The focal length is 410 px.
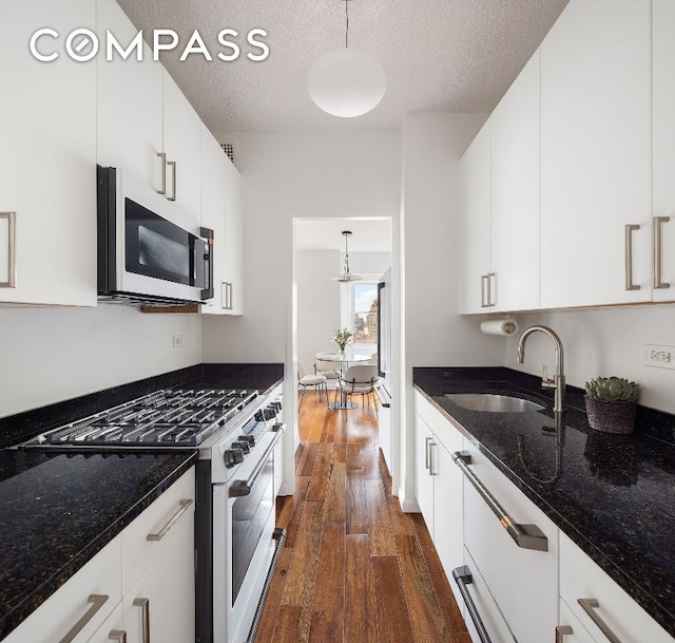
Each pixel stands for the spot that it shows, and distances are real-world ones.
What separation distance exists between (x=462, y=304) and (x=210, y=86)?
1967 mm

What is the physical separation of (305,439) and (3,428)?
126 inches

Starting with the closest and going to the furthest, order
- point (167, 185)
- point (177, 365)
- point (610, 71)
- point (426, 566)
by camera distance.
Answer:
point (610, 71), point (167, 185), point (426, 566), point (177, 365)

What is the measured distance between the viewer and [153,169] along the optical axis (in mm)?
1580

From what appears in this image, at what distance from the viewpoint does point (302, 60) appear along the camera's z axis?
210 centimetres

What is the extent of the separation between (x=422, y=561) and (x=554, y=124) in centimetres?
207

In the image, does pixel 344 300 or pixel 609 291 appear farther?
pixel 344 300

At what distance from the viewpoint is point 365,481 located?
3.10 metres

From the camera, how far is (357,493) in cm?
290

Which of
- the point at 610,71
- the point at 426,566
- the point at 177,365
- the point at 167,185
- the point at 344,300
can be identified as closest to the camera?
the point at 610,71

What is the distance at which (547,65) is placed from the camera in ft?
4.66

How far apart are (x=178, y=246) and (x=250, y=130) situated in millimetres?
1548

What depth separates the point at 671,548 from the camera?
27.2 inches

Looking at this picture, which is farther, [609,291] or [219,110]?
[219,110]

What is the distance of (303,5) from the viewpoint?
173cm

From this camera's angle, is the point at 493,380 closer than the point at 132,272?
No

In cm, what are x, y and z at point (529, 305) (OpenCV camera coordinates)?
(75, -6, 159)

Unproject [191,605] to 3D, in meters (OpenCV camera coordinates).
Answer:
(-0.45, 0.88, 1.26)

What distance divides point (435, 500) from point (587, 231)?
1.47 meters

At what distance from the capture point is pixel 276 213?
9.50ft

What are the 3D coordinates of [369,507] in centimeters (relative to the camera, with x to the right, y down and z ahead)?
(21, 123, 270)

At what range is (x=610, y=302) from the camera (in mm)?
1099

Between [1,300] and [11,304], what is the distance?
0.15 metres
